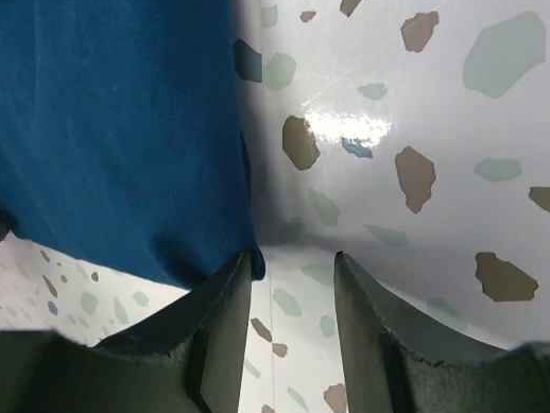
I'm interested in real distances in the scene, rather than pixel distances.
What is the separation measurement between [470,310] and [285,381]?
0.106 meters

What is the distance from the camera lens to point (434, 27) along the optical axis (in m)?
0.107

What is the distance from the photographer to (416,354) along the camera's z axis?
60 mm

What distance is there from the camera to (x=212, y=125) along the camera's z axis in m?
0.139

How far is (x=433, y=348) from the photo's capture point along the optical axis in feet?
0.220

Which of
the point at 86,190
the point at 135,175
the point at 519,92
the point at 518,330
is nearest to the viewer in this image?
the point at 519,92

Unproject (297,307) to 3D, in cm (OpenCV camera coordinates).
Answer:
(1.0, 4.3, 17.7)

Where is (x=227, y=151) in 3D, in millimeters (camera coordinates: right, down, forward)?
(-16, -18, 142)

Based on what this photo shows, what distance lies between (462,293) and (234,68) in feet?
0.340

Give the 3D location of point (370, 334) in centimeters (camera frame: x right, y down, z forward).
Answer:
(1.9, 2.5, 8.1)

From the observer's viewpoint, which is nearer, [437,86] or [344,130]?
[437,86]

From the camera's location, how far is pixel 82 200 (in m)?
0.188

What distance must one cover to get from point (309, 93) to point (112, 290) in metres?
0.193

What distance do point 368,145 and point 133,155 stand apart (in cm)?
8.4

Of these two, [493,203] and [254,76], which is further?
[254,76]

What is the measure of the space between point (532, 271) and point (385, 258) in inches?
1.76

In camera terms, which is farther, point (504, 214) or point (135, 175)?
point (135, 175)

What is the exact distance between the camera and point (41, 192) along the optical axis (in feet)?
0.708

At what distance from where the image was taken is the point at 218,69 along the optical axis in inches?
5.22

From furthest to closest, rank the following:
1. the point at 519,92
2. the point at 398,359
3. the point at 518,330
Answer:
1. the point at 518,330
2. the point at 519,92
3. the point at 398,359

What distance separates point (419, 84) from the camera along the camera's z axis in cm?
11.4

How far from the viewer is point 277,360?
0.655 ft

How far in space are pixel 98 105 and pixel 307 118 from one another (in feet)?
0.249
